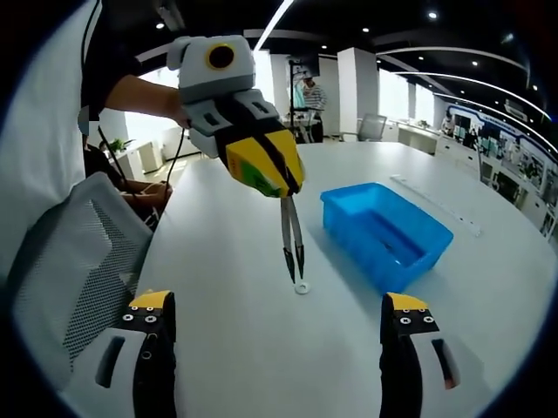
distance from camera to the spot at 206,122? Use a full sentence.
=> From the lens, the spot at 206,122 is about 0.125 m away.
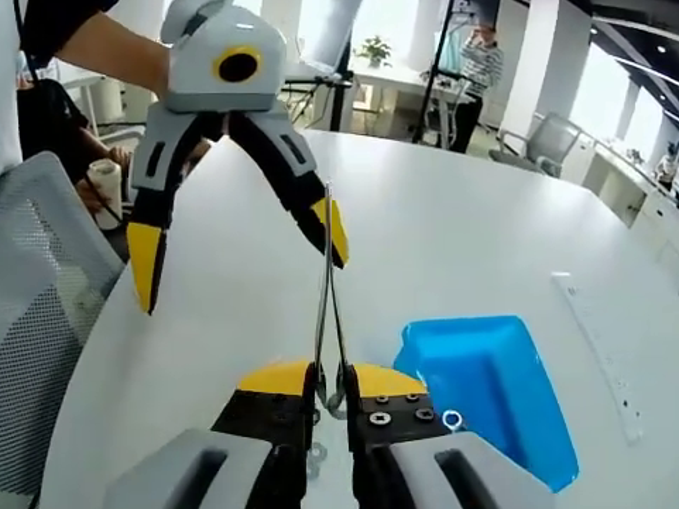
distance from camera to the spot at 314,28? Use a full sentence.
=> From the lens, the spot at 314,28 is about 0.782 m away.
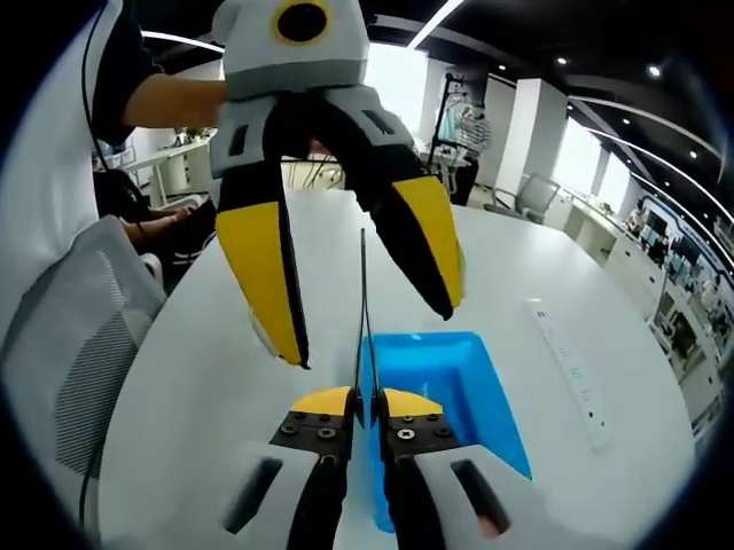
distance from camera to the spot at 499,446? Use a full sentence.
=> From the lens, the spot at 499,446 is about 0.150 m away.
